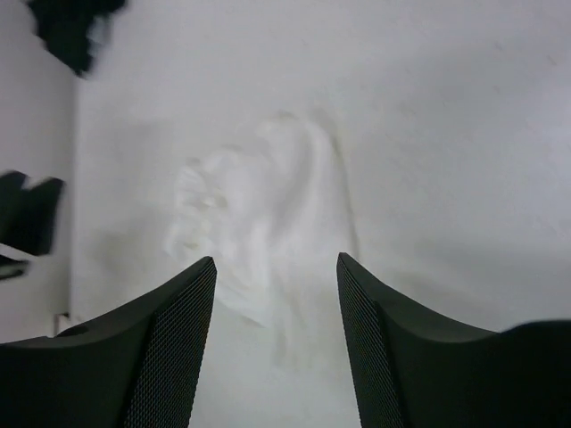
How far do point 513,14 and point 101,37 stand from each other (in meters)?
0.57

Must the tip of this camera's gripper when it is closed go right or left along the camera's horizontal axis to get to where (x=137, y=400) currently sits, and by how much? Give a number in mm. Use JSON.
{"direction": "left", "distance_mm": 27}

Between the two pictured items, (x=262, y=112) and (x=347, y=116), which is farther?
(x=262, y=112)

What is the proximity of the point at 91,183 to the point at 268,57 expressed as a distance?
1.386 feet

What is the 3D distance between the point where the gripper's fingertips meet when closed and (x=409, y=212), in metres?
0.11

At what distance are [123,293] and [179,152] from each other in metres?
0.23

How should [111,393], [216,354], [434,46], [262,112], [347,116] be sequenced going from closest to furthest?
1. [111,393]
2. [434,46]
3. [347,116]
4. [262,112]
5. [216,354]

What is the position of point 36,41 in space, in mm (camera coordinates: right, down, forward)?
(-454, -318, 628)

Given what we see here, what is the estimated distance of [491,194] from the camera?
18.6 cm

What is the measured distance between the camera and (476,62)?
0.625 feet

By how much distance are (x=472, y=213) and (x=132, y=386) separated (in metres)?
0.18

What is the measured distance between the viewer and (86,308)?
1.944ft

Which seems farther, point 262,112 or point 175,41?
point 175,41

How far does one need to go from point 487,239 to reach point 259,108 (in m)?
0.21

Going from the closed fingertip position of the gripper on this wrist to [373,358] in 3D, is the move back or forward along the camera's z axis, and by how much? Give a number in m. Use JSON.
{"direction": "back", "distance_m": 0.061}

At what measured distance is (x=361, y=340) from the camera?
0.331 ft

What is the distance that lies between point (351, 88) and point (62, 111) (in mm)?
649

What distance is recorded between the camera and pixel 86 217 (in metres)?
0.59

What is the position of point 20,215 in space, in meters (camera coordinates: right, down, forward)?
(-0.259, -0.002, 0.337)

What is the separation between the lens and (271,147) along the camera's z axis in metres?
0.29

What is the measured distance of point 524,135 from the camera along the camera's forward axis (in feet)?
0.58

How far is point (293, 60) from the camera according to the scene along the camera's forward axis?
11.01 inches

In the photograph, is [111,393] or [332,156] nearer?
[111,393]

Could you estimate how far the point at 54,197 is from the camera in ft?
1.12

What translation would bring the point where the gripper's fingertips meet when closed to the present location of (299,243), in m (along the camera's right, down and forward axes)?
(0.015, 0.002, 0.126)

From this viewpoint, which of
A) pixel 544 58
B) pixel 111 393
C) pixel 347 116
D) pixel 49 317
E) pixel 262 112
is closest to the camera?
pixel 111 393

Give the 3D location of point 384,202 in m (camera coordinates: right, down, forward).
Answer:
(0.063, -0.009, 0.227)
